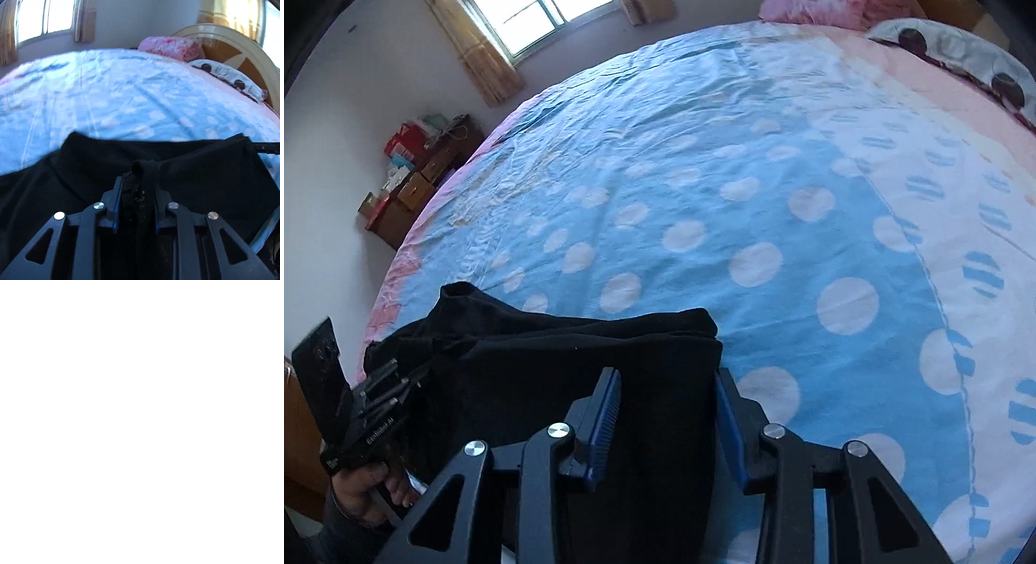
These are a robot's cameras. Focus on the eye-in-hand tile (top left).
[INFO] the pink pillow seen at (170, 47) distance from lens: 95.5cm
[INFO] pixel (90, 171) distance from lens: 12.4cm
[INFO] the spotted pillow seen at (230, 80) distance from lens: 64.9cm
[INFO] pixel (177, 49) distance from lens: 92.6cm
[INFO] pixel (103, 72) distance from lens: 41.0cm
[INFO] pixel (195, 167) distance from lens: 14.7cm
